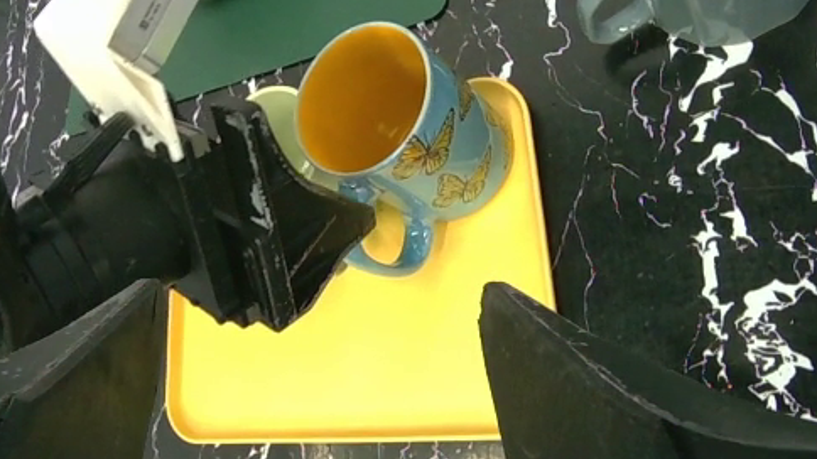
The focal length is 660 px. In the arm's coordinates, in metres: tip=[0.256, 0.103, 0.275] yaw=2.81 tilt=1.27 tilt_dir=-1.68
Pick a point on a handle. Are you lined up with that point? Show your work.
Handle: at (605, 32)
Going straight down, the gripper lands at: (613, 375)
Offset right in the image ≈ 0.029 m
Offset up in the image ≈ 0.185 m
Image right, in the arm's axes = (cos(yaw), sin(yaw)) = (cos(2.81), sin(2.81)) = (-0.946, 0.326)
Image up, in the arm's axes = (-sin(yaw), cos(yaw)) = (-0.326, -0.946)
Move = offset right * image right + offset up * image up = 0.029 * (-0.946, 0.326) + 0.185 * (-0.326, -0.946) = (-0.088, -0.166) m
Target = tip + move = (0.256, 0.103) + (-0.088, -0.166) = (0.168, -0.063) m
Distance to move = sqrt((-0.088)^2 + (-0.166)^2) = 0.188 m
Lined up (within 0.02 m)? 0.188 >= 0.02, so no
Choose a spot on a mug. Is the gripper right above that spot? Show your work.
Mug: at (392, 125)
Going straight down, the gripper lands at: (613, 375)
Offset right in the image ≈ -0.094 m
Offset up in the image ≈ 0.151 m
Image right, in the arm's axes = (cos(yaw), sin(yaw)) = (cos(2.81), sin(2.81)) = (-0.946, 0.326)
Image up, in the arm's axes = (-sin(yaw), cos(yaw)) = (-0.326, -0.946)
Move = offset right * image right + offset up * image up = -0.094 * (-0.946, 0.326) + 0.151 * (-0.326, -0.946) = (0.040, -0.173) m
Target = tip + move = (0.256, 0.103) + (0.040, -0.173) = (0.296, -0.070) m
Distance to move = sqrt(0.040^2 + (-0.173)^2) = 0.178 m
Lined up (within 0.02 m)? 0.178 >= 0.02, so no
